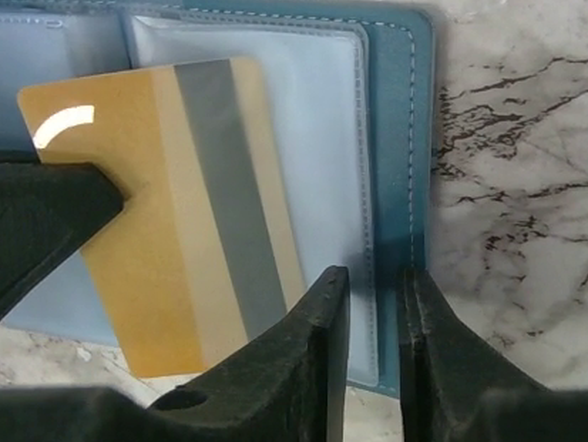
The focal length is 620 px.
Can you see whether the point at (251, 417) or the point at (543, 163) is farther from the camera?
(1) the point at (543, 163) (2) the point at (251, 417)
(1) the point at (543, 163)
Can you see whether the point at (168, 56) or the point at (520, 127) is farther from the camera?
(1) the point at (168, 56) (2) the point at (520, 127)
(1) the point at (168, 56)
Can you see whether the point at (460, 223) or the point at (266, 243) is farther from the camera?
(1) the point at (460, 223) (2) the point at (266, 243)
(2) the point at (266, 243)
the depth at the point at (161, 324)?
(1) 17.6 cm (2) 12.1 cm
(1) 17.6 cm
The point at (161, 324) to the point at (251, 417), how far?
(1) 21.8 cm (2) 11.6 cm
(2) 11.6 cm
